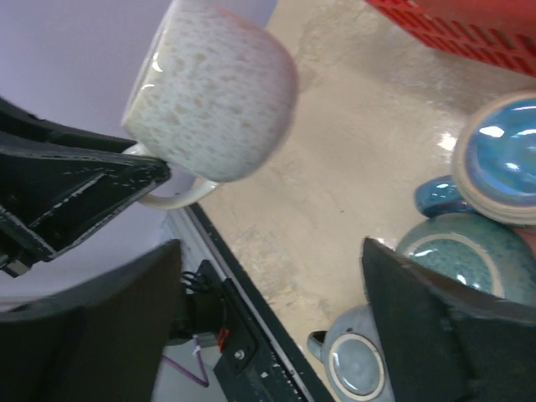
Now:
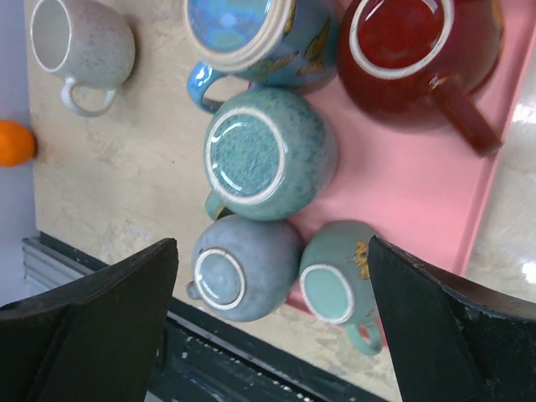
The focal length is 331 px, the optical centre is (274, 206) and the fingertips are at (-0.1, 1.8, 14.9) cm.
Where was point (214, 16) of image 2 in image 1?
[497, 156]
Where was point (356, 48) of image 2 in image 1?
out of view
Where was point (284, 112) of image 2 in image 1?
[516, 269]
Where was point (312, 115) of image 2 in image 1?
out of view
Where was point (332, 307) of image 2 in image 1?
out of view
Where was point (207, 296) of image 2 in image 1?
[336, 373]
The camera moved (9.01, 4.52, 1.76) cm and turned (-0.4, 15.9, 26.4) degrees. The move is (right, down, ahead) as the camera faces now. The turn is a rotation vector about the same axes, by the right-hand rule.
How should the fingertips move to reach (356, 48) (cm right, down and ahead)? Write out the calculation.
In image 1: out of view, so can't triangulate
Estimated depth ~ 19.8 cm
Right of the camera = (x - centre x) * depth / focal length = (356 - 274) * 19.8 / 331 = 4.9 cm
Down from the camera = (y - centre y) * depth / focal length = (48 - 206) * 19.8 / 331 = -9.5 cm
From the fingertips = (right, down, depth) - fingertips = (4.9, -9.5, 19.8) - (-0.1, 1.8, 14.9) = (5.0, -11.3, 4.9) cm
Would the fingertips close on that exact spot? no
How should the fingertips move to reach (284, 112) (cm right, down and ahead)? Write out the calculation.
In image 1: (516, 269)
Lens distortion: small
Corrected for the turn = (516, 269) rotated by (0.4, -15.9, -26.4) degrees = (400, 179)
Disparity in x = 400 - 284 = 116 px
Pixels from centre = 400 - 274 = 126 px
Depth = (focal length * move right - pixels from centre * move ahead) / disparity = (331 * 9.01 - 126 * 1.76) / 116 = (2982.31 - 221.76) / 116 = 2760.55 / 116 = 23.8 cm
Right of the camera = (x - centre x) * depth / focal length = (284 - 274) * 23.8 / 331 = 0.7 cm
Down from the camera = (y - centre y) * depth / focal length = (112 - 206) * 23.8 / 331 = -6.8 cm
From the fingertips = (right, down, depth) - fingertips = (0.7, -6.8, 23.8) - (-0.1, 1.8, 14.9) = (0.8, -8.6, 8.9) cm
Would the fingertips close on that exact spot? no
